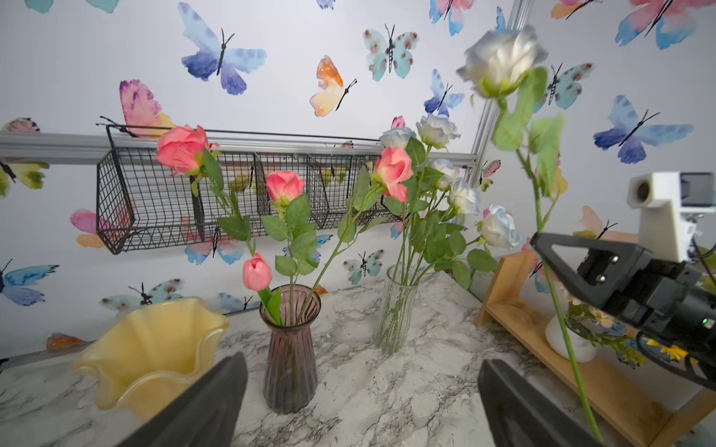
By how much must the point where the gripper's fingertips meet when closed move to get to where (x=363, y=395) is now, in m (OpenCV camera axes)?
(0.003, 0.273, 0.421)

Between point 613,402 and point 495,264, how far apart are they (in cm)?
39.7

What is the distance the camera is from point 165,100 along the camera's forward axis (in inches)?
17.61

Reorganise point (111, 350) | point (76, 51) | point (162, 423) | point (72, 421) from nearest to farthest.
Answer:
point (162, 423) → point (111, 350) → point (76, 51) → point (72, 421)

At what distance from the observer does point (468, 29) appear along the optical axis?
669mm

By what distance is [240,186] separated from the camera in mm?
557

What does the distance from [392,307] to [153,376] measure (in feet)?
1.34

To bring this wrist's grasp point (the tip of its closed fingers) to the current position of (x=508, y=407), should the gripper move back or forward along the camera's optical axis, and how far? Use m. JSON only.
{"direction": "back", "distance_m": 0.019}

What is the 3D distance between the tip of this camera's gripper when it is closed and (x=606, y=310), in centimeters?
25.5

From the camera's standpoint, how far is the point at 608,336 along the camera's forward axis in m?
0.53

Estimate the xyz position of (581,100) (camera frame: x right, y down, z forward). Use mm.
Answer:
(534, -290, 608)

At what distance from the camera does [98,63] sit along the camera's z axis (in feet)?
1.29

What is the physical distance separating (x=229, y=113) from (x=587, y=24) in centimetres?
83.0

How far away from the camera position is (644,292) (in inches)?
8.26

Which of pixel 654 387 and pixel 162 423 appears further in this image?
pixel 654 387

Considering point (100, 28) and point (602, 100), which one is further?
point (602, 100)

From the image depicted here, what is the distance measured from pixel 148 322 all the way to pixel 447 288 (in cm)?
79.0

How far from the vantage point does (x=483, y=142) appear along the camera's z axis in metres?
0.81

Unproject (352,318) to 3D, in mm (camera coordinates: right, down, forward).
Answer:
(-24, 234, 692)

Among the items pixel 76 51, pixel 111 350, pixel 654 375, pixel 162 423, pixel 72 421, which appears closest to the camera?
pixel 162 423

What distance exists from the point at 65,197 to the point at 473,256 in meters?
0.72

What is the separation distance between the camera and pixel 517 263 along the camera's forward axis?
2.239 feet

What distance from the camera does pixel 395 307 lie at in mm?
553

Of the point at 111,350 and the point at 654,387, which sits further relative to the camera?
the point at 654,387

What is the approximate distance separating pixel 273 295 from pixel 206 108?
1.209 feet

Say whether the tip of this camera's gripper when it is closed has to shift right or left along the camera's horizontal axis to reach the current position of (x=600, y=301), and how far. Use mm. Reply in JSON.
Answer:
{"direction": "right", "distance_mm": 217}

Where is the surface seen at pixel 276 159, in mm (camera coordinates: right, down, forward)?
(-188, -142, 559)
